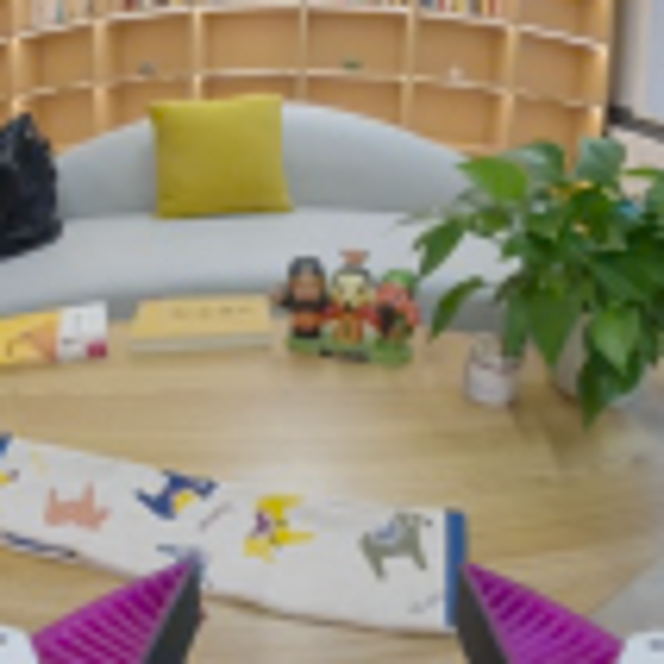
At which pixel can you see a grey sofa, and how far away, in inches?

(x=166, y=216), 60.1 inches

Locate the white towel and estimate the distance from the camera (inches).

(x=209, y=523), 18.6 inches

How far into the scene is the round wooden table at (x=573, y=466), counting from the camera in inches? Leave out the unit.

22.4

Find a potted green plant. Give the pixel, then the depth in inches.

(x=591, y=266), 19.6 inches

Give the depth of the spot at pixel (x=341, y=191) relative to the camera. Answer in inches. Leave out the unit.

66.2

